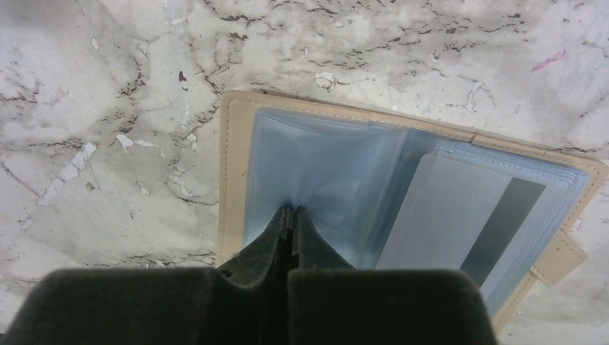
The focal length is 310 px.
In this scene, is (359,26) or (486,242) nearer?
(359,26)

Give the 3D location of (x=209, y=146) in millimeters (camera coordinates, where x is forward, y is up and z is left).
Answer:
(146, 13, 45)

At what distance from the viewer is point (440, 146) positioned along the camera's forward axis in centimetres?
13.0

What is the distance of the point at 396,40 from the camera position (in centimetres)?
11.7

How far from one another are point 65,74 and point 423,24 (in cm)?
15.4

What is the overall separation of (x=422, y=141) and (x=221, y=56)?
0.090 metres

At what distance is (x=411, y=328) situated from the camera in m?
0.029

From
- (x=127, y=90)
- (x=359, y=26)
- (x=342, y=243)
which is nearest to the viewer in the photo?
(x=359, y=26)

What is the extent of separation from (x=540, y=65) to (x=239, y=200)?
5.44 inches

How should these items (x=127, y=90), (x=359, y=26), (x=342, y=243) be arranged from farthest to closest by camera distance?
(x=342, y=243), (x=127, y=90), (x=359, y=26)

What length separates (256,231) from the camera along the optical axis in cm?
16.3

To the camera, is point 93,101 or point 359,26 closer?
point 359,26

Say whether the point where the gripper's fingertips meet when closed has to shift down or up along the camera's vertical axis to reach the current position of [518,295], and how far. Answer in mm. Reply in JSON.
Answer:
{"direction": "down", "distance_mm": 45}

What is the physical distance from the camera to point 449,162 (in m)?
0.131

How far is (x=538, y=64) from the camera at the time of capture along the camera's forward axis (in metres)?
0.114

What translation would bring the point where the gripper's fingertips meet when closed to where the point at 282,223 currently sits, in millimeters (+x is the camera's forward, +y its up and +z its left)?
(-31, 0, 4)

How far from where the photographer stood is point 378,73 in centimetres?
12.3

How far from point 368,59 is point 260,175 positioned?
0.228 feet

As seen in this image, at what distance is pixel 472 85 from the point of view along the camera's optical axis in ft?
0.395

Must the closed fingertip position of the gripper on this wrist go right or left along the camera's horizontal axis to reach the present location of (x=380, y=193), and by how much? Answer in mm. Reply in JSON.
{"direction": "right", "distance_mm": 39}

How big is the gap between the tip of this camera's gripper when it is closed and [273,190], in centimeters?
1.5

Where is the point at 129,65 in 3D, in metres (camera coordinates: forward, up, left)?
(0.133, 0.047, 0.076)

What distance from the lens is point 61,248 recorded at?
0.619 feet

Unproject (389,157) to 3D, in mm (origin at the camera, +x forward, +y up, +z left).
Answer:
(136, 8, -36)

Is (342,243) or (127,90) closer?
(127,90)

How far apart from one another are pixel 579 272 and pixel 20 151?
29.0 centimetres

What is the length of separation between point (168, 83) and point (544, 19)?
5.78 inches
